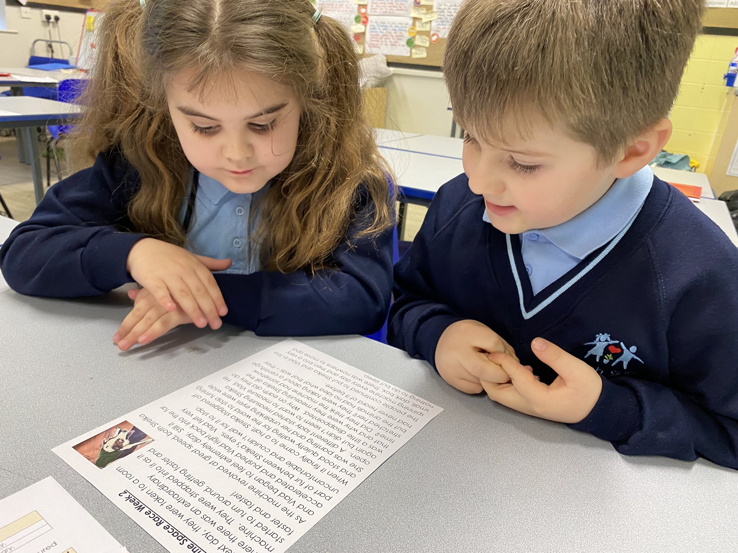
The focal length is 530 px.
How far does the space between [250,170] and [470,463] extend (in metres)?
0.49

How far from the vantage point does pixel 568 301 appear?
2.23 ft

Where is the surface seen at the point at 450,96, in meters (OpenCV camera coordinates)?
(0.09, -0.21, 0.61)

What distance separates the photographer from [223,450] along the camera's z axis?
20.1 inches

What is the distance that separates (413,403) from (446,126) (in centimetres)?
355

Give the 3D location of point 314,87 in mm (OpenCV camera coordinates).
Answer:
(-80, -277, 775)

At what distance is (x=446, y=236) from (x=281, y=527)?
0.51 meters

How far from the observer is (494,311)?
0.77 m

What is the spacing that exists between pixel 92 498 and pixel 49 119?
2130mm

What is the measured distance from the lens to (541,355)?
1.93 feet

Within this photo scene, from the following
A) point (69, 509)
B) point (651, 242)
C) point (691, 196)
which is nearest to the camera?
point (69, 509)

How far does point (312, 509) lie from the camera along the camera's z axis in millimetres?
448

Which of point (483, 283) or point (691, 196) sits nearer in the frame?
point (483, 283)

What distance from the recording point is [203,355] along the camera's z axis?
0.69 m

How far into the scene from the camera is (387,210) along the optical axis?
2.89 feet

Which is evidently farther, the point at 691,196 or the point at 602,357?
the point at 691,196

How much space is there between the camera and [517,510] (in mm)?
466

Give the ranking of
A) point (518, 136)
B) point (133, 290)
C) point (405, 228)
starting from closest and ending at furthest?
point (518, 136) → point (133, 290) → point (405, 228)

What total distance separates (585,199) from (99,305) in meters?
0.69

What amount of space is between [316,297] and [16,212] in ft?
9.53

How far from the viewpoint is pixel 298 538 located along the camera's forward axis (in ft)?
1.38

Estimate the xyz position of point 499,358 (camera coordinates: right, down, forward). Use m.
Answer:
(0.15, 0.10, 0.63)

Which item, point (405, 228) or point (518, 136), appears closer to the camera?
point (518, 136)
